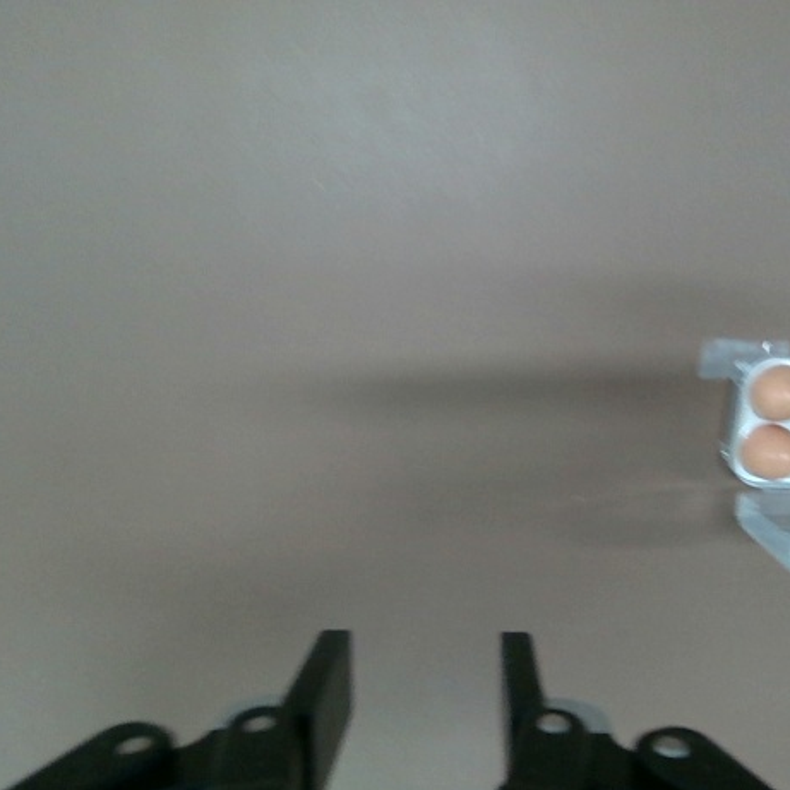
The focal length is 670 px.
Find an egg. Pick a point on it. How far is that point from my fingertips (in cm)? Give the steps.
Where the fingertips would meet: at (424, 669), depth ≈ 16.4 cm
Egg: at (778, 389), depth ≈ 47.4 cm
Forward = object depth − fingertip depth = 47.4 − 16.4 = 31.0 cm
Right of the fingertips ≈ 23.4 cm
Down from the fingertips ≈ -8.3 cm
Total distance = √(forward² + right² + down²) = √(31.0² + 23.4² + (-8.3)²) = 39.7 cm
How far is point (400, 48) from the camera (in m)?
0.444
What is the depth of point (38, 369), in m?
0.497
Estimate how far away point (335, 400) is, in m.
0.510
